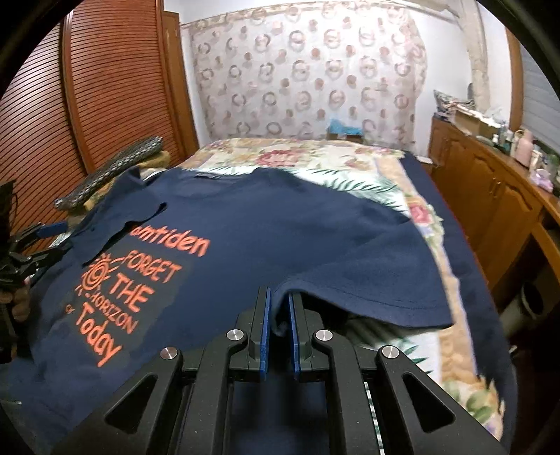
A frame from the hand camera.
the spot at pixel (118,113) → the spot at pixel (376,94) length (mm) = 1932
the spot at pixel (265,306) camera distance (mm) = 111
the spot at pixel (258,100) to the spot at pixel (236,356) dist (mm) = 2190
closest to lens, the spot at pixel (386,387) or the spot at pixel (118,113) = spot at pixel (386,387)
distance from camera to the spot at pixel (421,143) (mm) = 1625
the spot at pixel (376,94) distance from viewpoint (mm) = 1461
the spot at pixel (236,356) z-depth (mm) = 76
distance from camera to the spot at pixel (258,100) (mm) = 1768
